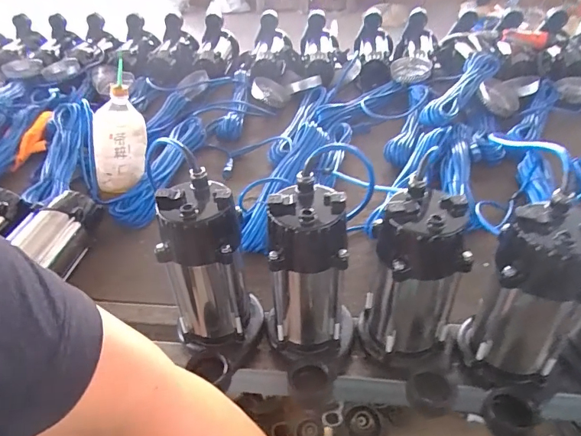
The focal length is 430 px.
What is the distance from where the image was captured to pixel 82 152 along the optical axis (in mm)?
897

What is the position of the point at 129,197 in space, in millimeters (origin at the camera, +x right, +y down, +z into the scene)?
(-297, -37, 788)

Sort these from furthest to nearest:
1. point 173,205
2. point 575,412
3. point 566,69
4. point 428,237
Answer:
point 566,69 → point 575,412 → point 173,205 → point 428,237

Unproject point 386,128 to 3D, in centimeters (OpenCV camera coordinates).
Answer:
(22.6, -21.0, 100.8)

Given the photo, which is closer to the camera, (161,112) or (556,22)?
(161,112)

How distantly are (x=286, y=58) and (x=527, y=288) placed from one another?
1.021 metres

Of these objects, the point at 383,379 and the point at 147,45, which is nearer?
the point at 383,379

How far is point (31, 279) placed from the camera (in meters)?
0.215

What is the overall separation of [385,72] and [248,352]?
85.7 cm

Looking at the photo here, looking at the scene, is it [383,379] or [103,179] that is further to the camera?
[103,179]

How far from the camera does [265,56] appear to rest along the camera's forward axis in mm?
1208

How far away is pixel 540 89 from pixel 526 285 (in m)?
0.805

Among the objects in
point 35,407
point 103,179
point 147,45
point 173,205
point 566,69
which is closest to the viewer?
point 35,407

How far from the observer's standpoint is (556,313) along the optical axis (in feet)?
1.515

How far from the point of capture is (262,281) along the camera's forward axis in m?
0.673

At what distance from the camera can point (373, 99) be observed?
1.051 metres

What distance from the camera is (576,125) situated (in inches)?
39.92

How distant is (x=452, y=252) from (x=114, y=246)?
0.572m

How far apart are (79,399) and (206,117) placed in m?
0.888

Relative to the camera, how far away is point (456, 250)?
42.3 cm

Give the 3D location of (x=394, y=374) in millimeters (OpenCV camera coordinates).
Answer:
(133, 200, 548)

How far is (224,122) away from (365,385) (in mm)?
687

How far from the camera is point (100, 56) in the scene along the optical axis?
130.9cm
